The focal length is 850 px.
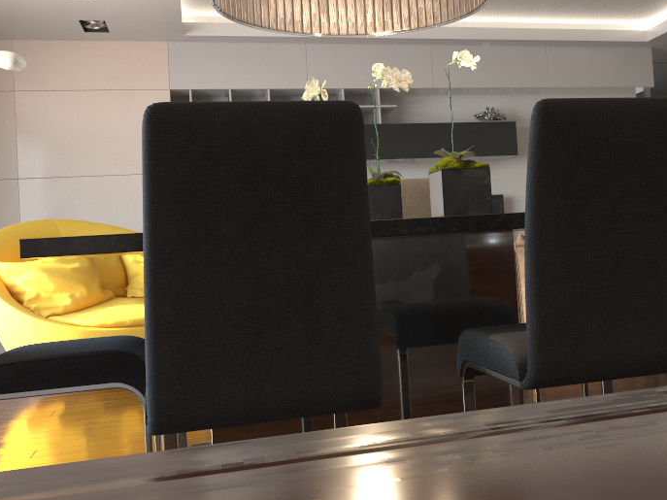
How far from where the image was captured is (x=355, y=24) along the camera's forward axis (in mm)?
2767

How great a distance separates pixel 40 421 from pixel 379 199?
242 cm

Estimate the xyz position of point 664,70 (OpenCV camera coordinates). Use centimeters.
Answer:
(377, -205, 927)

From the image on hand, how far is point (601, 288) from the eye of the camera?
164 centimetres

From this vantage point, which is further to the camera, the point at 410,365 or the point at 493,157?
the point at 493,157

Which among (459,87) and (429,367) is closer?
(429,367)

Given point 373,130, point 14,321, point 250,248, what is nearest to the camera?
point 250,248

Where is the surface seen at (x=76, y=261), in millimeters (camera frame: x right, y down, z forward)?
(-1514, 62, 5449)

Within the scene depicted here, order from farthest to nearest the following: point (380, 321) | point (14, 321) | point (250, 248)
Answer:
point (14, 321)
point (380, 321)
point (250, 248)

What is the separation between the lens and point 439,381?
8.13 ft

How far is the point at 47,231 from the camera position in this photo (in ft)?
19.3

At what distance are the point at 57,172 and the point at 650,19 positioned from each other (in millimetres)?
5404

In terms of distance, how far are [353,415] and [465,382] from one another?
447 mm

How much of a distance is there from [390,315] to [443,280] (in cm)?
18

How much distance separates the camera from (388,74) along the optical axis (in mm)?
2312

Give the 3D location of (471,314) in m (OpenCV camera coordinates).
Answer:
(0.40, 0.19, 2.49)

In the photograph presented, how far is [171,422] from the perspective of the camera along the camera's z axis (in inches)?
60.9

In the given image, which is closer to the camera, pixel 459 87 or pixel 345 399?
pixel 345 399

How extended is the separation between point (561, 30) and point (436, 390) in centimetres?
600

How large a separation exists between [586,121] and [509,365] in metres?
0.52

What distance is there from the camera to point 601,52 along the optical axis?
7.94m

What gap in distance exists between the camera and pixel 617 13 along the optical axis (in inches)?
292

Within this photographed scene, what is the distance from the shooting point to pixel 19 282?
5198 mm
